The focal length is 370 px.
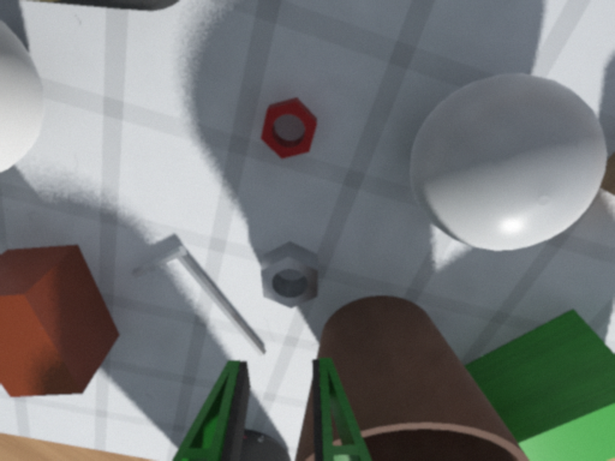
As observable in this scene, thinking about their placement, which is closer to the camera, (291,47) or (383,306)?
(291,47)

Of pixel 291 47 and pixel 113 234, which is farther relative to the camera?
pixel 113 234

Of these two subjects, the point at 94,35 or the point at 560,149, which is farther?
the point at 94,35

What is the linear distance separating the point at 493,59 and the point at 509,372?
0.496ft

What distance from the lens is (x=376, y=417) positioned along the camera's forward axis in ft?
0.385

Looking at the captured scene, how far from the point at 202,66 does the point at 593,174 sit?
130 mm

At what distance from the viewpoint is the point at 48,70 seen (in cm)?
13.7

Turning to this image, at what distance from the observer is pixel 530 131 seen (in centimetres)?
9.5

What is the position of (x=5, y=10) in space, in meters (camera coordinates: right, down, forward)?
(-0.105, -0.077, 0.128)

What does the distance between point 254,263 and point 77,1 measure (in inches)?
4.72

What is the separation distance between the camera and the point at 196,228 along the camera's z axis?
0.169 metres

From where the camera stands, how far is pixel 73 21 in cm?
12.9

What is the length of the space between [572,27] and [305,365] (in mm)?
196

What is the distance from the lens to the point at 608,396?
0.502 feet

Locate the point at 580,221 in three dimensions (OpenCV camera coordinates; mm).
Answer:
(123, -4, 164)

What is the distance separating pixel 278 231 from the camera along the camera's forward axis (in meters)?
0.169

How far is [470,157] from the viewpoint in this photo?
101mm
